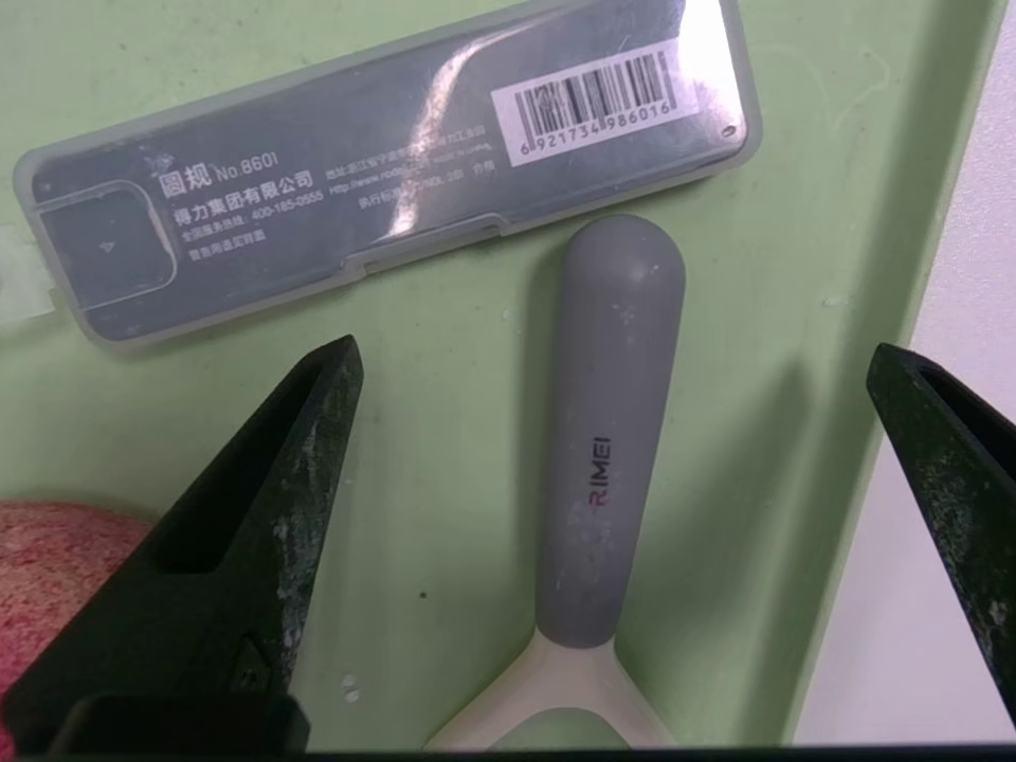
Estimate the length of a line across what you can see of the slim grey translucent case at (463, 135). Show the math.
Real size ≈ 12.8 cm
Edge pixels: (44, 261), (748, 50)
Size in the image = √((748 - 44)² + (261 - 50)²) = 735 px
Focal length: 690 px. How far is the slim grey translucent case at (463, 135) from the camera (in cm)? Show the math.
Distance from the camera = focal length · real size / size in the image = 690 · 12.8 / 735 = 12.0 cm
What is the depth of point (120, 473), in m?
0.141
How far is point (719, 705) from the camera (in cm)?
16.2
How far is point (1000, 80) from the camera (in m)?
0.135
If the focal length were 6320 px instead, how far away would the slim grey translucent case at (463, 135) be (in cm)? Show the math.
Distance from the camera = focal length · real size / size in the image = 6320 · 12.8 / 735 = 110.1 cm
